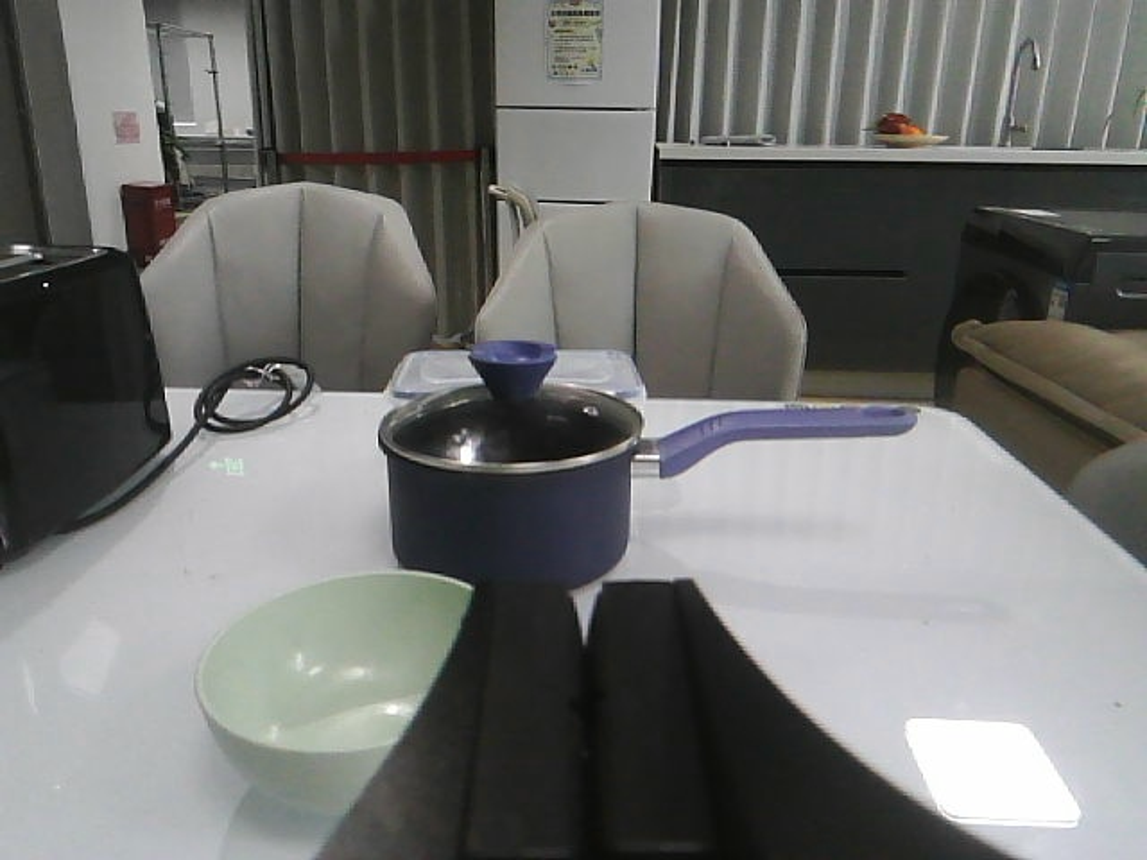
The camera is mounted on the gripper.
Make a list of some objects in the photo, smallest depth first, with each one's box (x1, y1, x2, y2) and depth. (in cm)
1. black appliance: [319, 580, 1005, 860], 8.9 cm
2. light green bowl: [195, 572, 471, 815], 45.6 cm
3. dark blue pot: [387, 452, 631, 588], 52.7 cm
4. black appliance: [0, 245, 170, 563], 62.5 cm
5. black cable: [59, 357, 314, 534], 91.6 cm
6. brown cushion: [952, 321, 1147, 443], 131.3 cm
7. beige chair: [475, 202, 806, 400], 133.9 cm
8. beige chair: [952, 319, 1147, 491], 136.9 cm
9. beige chair: [142, 183, 436, 391], 154.1 cm

